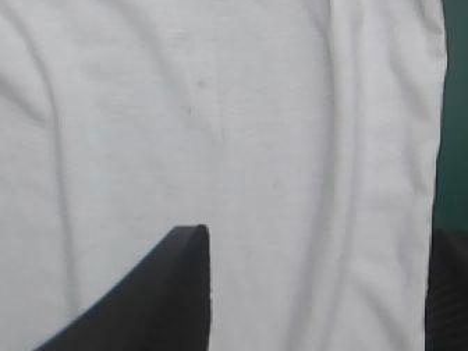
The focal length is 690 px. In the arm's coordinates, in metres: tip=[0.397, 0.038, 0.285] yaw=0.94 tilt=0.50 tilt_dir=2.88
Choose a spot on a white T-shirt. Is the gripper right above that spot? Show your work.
White T-shirt: at (155, 10)
Going straight down, the gripper lands at: (391, 210)
Offset right in the picture ≈ -0.118 m
Offset up in the picture ≈ 0.094 m
Picture right, in the arm's axes = (cos(yaw), sin(yaw)) = (cos(0.94), sin(0.94)) = (0.590, 0.808)
Picture up, in the arm's axes = (-sin(yaw), cos(yaw)) = (-0.808, 0.590)
Move = offset right × picture right + offset up × picture up = -0.118 × (0.590, 0.808) + 0.094 × (-0.808, 0.590) = (-0.146, -0.040) m
Goal = tip + move = (0.397, 0.038) + (-0.146, -0.040) = (0.251, -0.002) m
Length of the move = √((-0.146)² + (-0.040)²) = 0.151 m
Lined up (within 0.02 m)? 0.151 ≥ 0.02, so no
